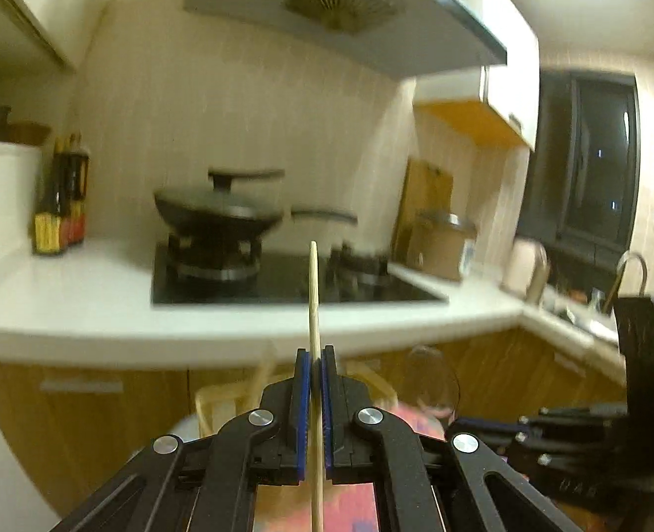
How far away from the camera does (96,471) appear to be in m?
0.35

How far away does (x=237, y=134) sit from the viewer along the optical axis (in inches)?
34.19

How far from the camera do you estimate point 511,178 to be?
4.433 feet

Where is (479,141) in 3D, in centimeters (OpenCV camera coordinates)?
(80.8, -66.5, 137.1)

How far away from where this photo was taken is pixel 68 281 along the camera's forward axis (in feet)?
1.35

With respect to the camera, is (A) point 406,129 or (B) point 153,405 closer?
(B) point 153,405

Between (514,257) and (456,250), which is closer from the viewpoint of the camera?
(456,250)

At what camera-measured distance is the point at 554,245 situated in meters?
1.35

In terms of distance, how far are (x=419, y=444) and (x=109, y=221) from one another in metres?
0.97

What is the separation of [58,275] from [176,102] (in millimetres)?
604

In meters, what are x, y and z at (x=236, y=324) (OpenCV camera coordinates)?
(-0.136, 0.087, 0.439)

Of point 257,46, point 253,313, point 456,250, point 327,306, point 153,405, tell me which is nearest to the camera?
point 153,405

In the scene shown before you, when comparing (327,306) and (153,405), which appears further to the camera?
(327,306)

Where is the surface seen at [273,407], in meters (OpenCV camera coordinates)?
(-0.016, 0.043, 0.085)

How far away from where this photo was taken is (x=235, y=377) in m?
0.45

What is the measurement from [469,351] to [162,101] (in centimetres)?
118.8

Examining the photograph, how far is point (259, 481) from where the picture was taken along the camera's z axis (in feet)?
0.21

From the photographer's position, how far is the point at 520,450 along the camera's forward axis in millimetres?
116

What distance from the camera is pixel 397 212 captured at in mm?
1281

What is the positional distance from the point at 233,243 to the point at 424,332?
1.515ft

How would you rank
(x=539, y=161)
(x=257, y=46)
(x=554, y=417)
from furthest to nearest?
(x=539, y=161) → (x=257, y=46) → (x=554, y=417)

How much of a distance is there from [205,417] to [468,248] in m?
1.05

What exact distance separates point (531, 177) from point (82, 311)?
209.6 centimetres
